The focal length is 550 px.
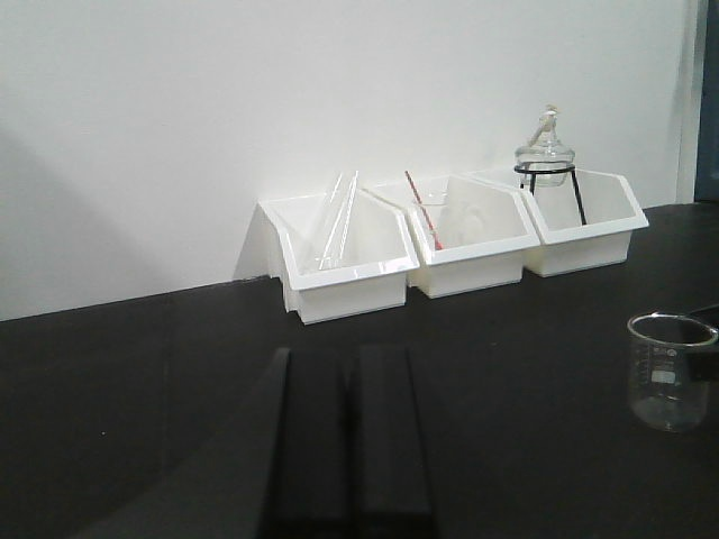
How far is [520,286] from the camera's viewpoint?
701 millimetres

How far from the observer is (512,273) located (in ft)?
2.33

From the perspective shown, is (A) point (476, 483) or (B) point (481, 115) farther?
(B) point (481, 115)

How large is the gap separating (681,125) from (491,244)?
0.56m

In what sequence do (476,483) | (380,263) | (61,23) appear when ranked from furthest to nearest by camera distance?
(61,23)
(380,263)
(476,483)

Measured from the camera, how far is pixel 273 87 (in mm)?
770

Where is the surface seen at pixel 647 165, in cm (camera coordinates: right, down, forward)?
(53.2, -14.1, 99.0)

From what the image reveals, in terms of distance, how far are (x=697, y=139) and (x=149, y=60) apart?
2.998 feet

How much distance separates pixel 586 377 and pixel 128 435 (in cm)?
39.4

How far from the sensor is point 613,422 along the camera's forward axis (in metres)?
0.42

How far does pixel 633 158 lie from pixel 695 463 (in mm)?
724

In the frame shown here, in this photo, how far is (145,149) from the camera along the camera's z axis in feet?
2.44

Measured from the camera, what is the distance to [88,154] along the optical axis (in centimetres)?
72.4

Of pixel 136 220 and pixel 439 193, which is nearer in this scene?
pixel 136 220

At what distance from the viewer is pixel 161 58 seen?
72.1 centimetres

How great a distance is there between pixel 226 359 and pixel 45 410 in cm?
16.8

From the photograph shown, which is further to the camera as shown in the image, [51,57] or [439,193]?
[439,193]

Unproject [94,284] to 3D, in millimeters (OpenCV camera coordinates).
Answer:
(-347, 55, 766)

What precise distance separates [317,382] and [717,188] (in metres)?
1.10

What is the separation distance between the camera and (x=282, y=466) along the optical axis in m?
0.08

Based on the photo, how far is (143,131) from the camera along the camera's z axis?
0.74m

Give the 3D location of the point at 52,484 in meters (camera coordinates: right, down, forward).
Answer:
(-0.217, 0.177, 0.411)

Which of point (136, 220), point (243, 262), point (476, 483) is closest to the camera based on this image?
point (476, 483)
